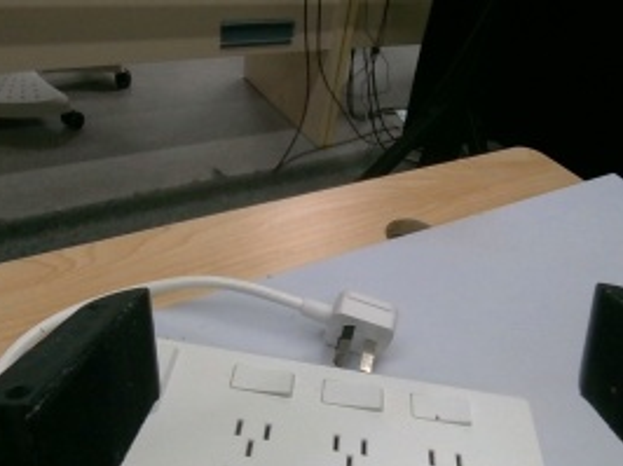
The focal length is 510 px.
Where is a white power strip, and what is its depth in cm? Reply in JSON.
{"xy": [300, 462], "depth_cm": 22.0}
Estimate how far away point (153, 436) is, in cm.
21.8
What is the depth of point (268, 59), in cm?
186.8
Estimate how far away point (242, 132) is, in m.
1.761
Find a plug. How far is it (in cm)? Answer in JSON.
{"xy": [359, 326], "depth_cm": 27.8}
